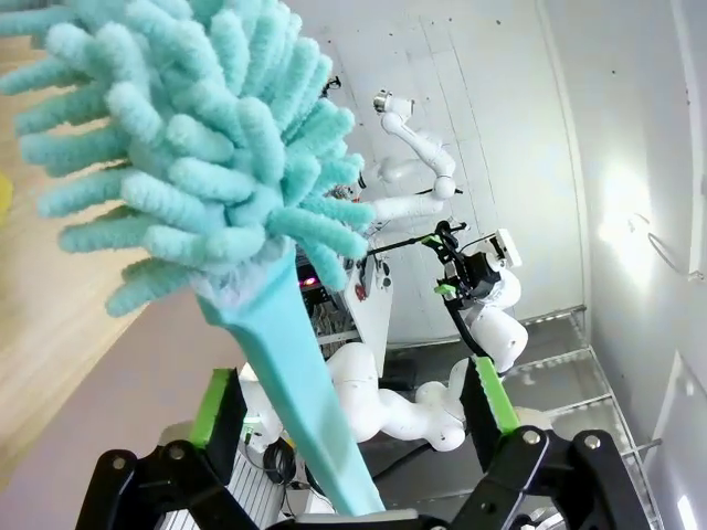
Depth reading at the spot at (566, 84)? 9.7 ft
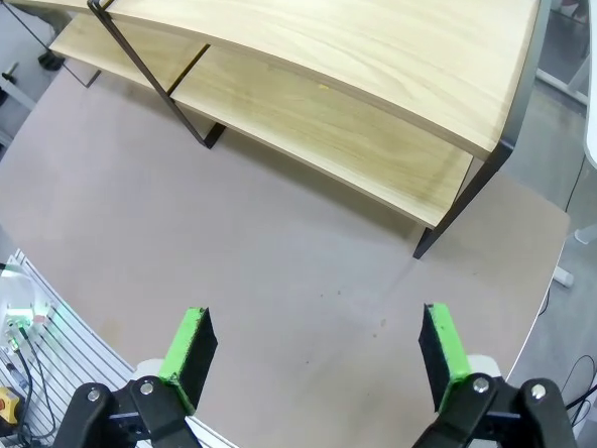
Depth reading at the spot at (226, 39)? 0.8 ft
